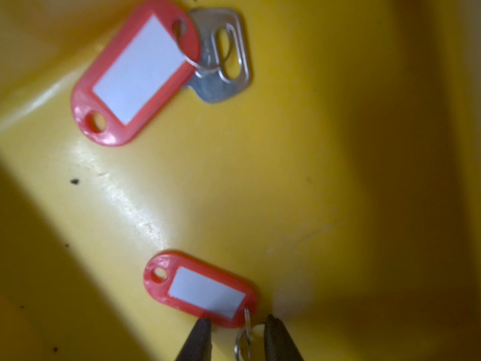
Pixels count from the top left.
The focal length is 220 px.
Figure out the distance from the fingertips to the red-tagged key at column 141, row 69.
It's 9.7 centimeters.

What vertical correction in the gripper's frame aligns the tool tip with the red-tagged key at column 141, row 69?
You'd move 9.1 centimeters up.

